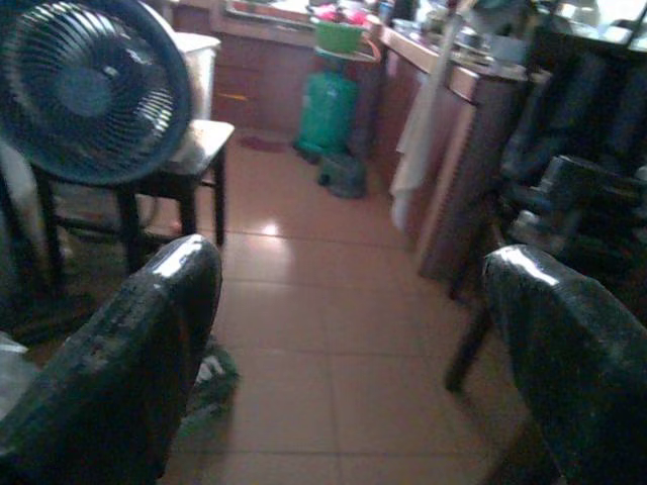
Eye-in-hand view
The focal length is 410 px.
Could you estimate how far the kitchen counter at x=461, y=83 is from the camera (metres)? Return JSON.
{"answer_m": 1.114}
camera to the spot at pixel x=202, y=249 distance pls
I need it in metres. Return JSON.
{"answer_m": 0.090}
What's the camera's distance to the spot at pixel x=546, y=225 (metres)? Return JSON.
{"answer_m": 0.836}
What is the range offset of the spot at pixel x=244, y=347 behind the spot at pixel x=405, y=444 (metres)? Return JSON.
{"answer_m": 0.139}
Is the spot at pixel x=124, y=100 more than 1 meter from where the picture was taken? Return JSON.
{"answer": false}
Compute the depth of the spot at pixel x=60, y=119 in camera coordinates. I need it in metres. Return JSON.
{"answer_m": 0.504}
